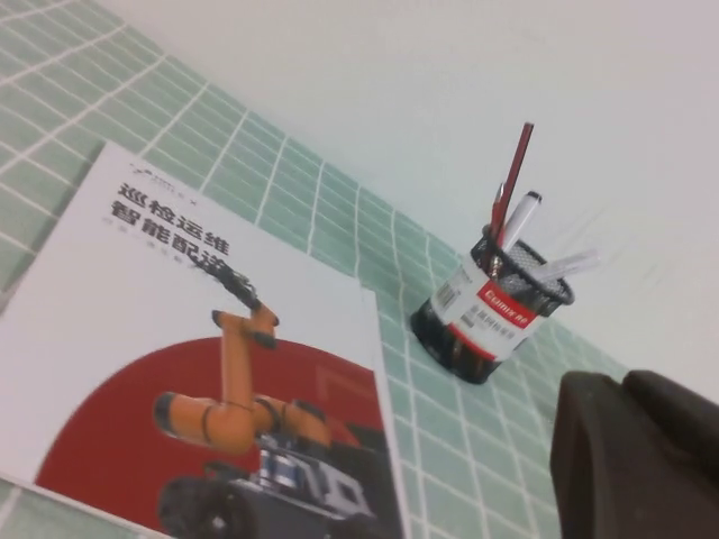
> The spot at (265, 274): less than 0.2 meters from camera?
No.
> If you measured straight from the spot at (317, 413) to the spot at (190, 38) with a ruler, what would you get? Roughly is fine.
It comes to 0.52 meters.
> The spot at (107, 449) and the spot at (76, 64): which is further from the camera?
My answer is the spot at (76, 64).
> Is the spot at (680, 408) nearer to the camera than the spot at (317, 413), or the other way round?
The spot at (680, 408) is nearer.
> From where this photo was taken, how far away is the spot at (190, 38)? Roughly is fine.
Around 0.76 meters.
